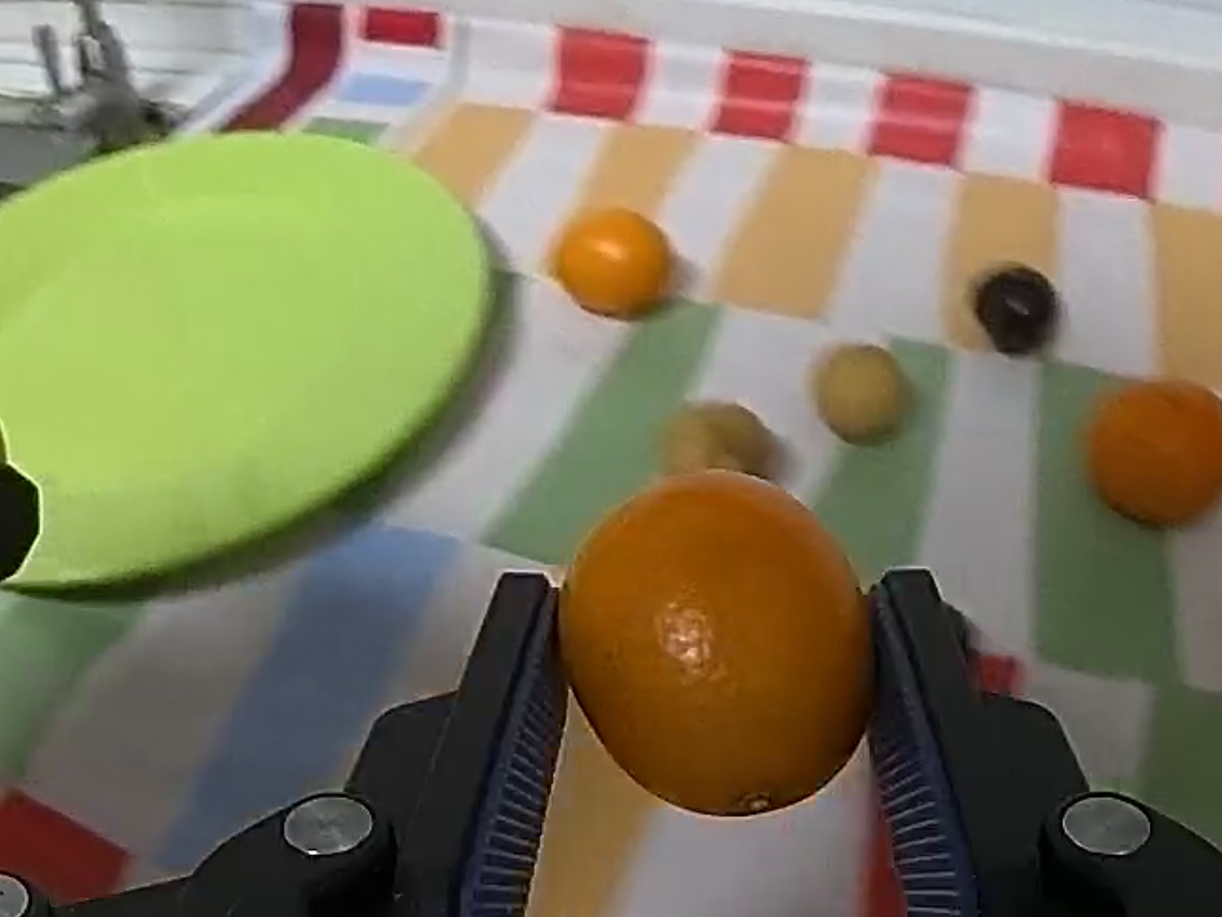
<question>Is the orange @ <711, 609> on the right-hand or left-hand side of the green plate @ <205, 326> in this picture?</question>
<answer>Right.</answer>
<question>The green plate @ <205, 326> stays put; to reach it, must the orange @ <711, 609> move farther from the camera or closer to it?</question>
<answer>Farther.</answer>
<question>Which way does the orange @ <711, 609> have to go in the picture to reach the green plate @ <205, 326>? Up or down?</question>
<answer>Up.</answer>
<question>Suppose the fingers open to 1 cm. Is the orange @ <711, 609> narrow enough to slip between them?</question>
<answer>No.</answer>
